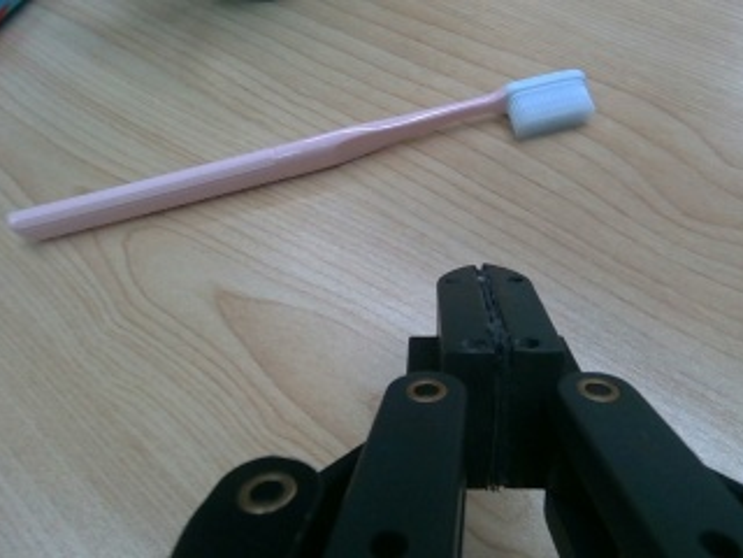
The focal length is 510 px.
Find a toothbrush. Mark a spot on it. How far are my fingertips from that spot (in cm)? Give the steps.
Where the fingertips would meet: at (475, 308), depth: about 11.2 cm
Toothbrush: at (546, 103), depth: about 16.1 cm
Ahead = object depth - fingertip depth = 16.1 - 11.2 = 4.9 cm
Right of the fingertips: about 2.7 cm
Down from the fingertips: about -6.2 cm
Distance = sqrt(ahead^2 + right^2 + down^2) = sqrt(4.9^2 + 2.7^2 + (-6.2)^2) = 8.4 cm
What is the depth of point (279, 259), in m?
0.152
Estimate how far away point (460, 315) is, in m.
0.085
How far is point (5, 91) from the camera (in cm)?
20.3
